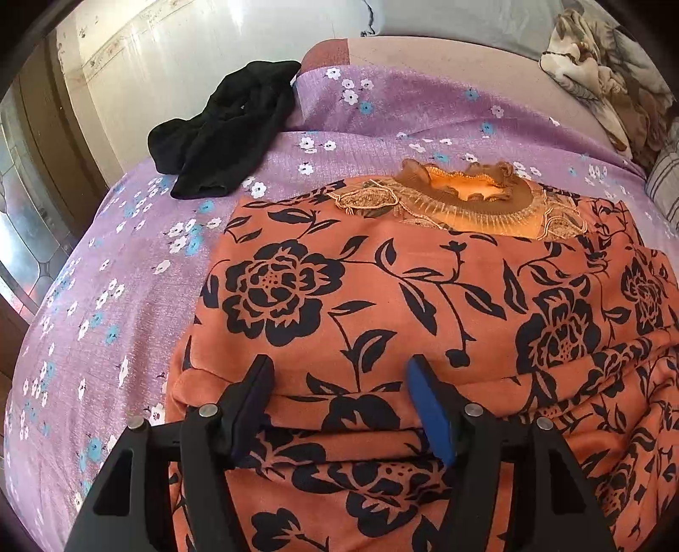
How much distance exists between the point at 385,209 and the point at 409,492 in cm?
18.5

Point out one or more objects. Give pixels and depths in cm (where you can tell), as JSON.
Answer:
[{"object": "purple flowered sheet", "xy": [105, 297]}, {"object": "crumpled black garment", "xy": [229, 127], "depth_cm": 28.9}]

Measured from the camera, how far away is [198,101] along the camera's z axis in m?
0.572

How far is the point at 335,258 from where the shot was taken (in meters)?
0.159

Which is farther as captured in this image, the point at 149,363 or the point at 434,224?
the point at 434,224

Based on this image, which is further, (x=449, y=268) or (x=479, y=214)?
(x=479, y=214)

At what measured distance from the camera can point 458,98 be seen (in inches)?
10.63

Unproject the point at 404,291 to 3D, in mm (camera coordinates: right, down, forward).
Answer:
(34, 0, 133)

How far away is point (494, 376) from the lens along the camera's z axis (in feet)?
0.313

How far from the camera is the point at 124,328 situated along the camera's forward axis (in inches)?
6.53

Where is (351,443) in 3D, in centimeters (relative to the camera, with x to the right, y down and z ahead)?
(0.5, 5.9, 9.0)

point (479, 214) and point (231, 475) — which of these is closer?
point (231, 475)

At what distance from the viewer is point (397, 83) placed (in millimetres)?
274

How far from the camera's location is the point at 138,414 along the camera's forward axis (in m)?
0.118

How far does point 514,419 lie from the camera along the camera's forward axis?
84 millimetres

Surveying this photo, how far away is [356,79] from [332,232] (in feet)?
0.937

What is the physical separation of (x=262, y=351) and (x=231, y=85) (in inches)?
20.74

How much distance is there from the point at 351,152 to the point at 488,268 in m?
0.226
